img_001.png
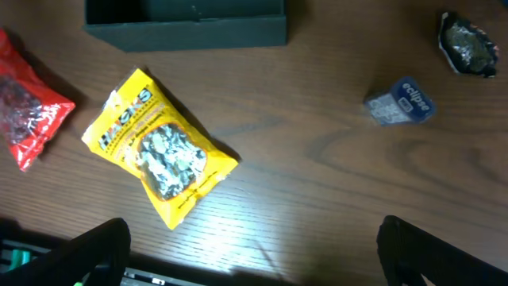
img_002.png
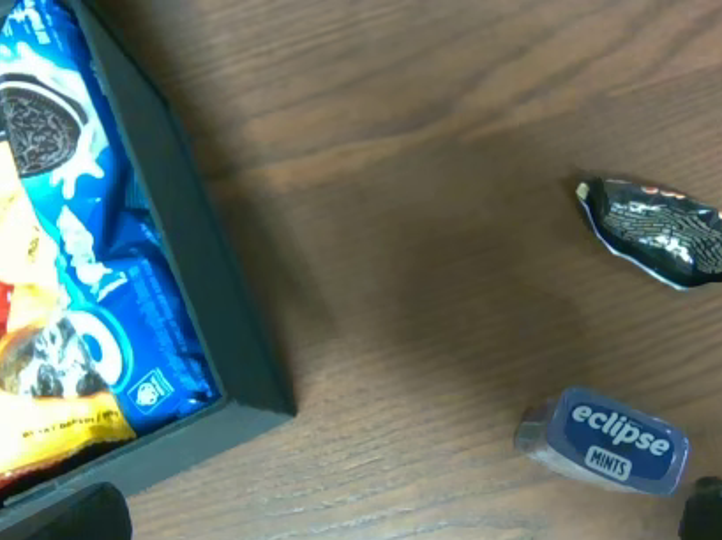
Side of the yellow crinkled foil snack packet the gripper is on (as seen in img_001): right
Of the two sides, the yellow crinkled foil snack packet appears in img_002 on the left.
